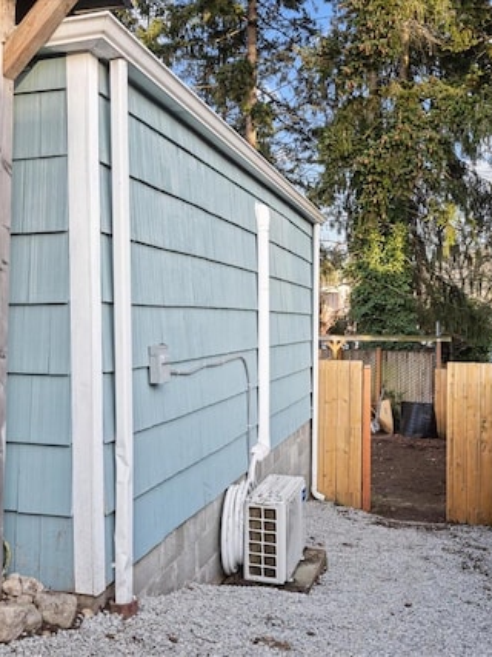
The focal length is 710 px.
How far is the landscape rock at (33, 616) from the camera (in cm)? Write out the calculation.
Endpoints: (33, 604), (31, 633)
Physical size ≈ 11.2 cm
Size in pixels = √((33 − 31)² + (633 − 604)²) = 29 px
Distance = focal length × physical size ÷ size in pixels = 710 × 11.2 ÷ 29 = 274.2 cm
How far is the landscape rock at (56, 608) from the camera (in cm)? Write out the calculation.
Endpoints: (34, 602), (77, 602)
Physical size ≈ 16.9 cm
Size in pixels = 77 − 34 = 43 px
Distance = focal length × physical size ÷ size in pixels = 710 × 16.9 ÷ 43 = 279.0 cm
